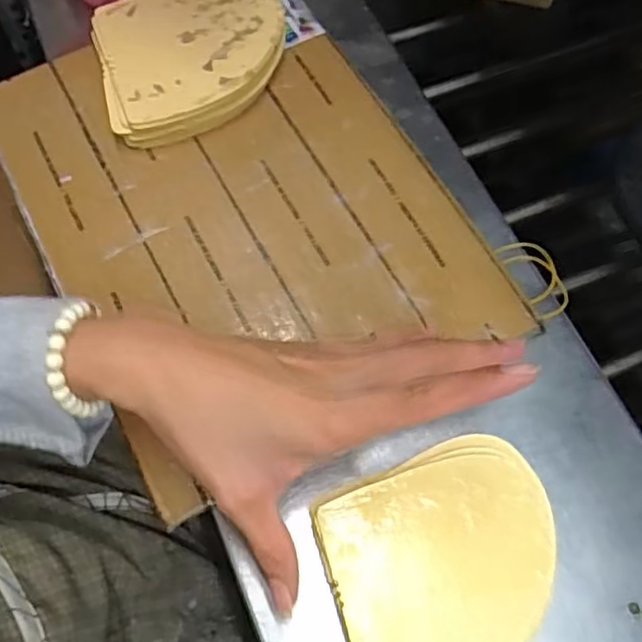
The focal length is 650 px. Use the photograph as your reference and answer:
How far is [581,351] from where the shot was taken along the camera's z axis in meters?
0.40

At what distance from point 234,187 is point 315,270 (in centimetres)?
8.0

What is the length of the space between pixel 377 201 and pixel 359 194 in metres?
0.01

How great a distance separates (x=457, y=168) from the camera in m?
0.45

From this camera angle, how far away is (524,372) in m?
0.25

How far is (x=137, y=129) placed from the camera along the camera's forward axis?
0.43m

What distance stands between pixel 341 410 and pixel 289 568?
82 mm

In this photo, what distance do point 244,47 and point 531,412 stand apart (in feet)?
0.98

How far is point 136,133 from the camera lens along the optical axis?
42.7 centimetres

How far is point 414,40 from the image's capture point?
56.4 centimetres

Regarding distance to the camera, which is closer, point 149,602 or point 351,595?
point 351,595

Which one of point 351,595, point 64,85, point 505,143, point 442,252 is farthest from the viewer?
point 505,143

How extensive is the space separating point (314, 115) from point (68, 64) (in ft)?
0.62

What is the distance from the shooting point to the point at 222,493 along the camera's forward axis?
0.909 ft

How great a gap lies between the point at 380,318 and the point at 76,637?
25.3 cm

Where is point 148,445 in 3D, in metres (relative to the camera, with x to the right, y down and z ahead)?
(-0.096, 0.069, 0.360)

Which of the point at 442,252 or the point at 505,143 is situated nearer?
the point at 442,252

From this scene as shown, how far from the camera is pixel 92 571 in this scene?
1.320 feet

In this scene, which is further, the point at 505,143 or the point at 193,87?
the point at 505,143

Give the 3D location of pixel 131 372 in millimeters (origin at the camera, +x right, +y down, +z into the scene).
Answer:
(-80, 22, 272)

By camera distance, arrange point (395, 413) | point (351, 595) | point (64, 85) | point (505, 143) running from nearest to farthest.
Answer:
point (395, 413) < point (351, 595) < point (64, 85) < point (505, 143)

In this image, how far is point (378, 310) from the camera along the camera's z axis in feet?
1.28

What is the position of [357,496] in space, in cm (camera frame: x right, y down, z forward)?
(1.9, 9.0, 33.3)
